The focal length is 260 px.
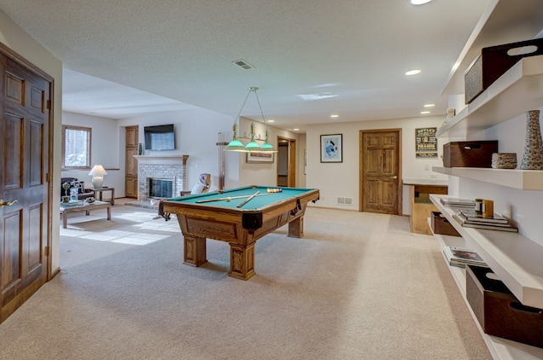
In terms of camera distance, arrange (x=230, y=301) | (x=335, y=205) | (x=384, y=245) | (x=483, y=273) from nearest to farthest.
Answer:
(x=483, y=273)
(x=230, y=301)
(x=384, y=245)
(x=335, y=205)

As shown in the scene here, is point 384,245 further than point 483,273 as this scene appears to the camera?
Yes

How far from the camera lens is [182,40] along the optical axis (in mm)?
2310

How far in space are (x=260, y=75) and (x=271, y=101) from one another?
4.63 feet

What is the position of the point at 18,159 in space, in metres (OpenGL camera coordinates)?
(-2.11, 0.17, -2.18)

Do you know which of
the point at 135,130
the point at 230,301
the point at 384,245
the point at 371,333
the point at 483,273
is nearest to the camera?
the point at 483,273

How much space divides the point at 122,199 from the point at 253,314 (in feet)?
25.5

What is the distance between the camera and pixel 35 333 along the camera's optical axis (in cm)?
184

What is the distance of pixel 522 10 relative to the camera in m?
1.14

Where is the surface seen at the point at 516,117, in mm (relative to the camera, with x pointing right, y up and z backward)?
(1389, 357, -1489)

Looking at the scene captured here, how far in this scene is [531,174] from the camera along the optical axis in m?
0.78

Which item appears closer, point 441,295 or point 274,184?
point 441,295

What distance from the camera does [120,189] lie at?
8514 millimetres

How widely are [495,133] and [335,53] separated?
59.3 inches

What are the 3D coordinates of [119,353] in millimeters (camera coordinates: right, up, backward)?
(-958, -1091, -1644)

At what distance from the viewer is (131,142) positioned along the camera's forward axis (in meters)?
8.49

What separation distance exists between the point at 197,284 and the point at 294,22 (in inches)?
98.6

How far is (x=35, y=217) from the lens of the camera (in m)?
2.45

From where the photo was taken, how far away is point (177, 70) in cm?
306

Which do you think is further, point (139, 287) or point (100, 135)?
point (100, 135)

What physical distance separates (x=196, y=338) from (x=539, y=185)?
198 cm

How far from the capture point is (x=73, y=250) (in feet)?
11.8

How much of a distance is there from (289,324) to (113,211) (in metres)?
6.00
